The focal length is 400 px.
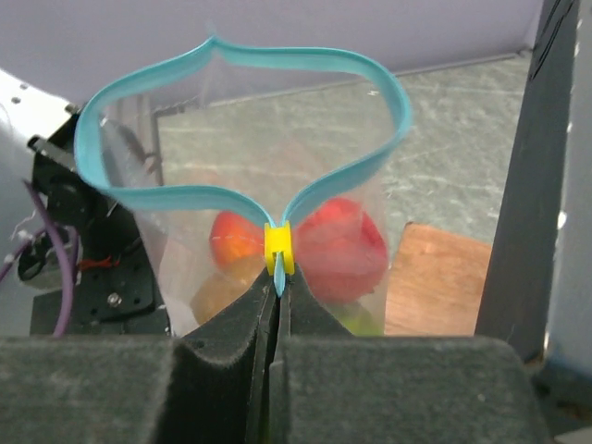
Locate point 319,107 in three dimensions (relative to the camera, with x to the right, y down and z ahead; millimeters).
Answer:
(36, -173, 606)

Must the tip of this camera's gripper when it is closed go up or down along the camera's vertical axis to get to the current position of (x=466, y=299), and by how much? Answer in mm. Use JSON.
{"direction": "down", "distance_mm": 56}

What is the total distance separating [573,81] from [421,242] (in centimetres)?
35.1

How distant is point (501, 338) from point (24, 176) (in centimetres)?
38.6

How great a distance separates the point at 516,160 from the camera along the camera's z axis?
0.119m

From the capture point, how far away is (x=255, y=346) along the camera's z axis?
0.075 meters

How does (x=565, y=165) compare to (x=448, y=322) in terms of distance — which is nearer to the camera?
(x=565, y=165)

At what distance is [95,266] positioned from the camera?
412mm

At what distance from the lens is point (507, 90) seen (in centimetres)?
64.1

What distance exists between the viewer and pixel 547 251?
0.222 feet

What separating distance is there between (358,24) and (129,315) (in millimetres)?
558

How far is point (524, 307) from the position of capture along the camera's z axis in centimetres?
6.9

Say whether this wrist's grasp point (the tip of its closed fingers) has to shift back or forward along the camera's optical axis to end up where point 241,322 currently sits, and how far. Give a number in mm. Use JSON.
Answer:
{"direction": "back", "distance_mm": 60}

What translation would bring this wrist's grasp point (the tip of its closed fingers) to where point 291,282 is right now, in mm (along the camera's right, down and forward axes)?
(3, 0, -30)

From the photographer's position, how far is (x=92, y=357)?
0.107 feet

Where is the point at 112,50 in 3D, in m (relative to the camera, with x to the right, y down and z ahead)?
(-0.267, -0.249, 0.579)

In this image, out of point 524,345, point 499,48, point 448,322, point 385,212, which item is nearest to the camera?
point 524,345

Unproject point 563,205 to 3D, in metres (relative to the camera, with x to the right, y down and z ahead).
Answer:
(0.047, -0.003, 0.069)

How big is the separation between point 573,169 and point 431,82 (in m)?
0.648

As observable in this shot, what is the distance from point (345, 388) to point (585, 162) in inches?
2.78

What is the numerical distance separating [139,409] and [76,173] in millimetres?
343

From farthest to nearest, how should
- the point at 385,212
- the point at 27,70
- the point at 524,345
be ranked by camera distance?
the point at 27,70
the point at 385,212
the point at 524,345

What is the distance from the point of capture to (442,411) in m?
0.030

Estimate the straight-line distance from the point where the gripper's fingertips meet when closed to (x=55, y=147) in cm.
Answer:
26.9

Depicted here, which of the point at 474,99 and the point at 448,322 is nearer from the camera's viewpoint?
the point at 448,322

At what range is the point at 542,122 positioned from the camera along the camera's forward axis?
103mm

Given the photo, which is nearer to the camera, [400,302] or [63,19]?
[400,302]
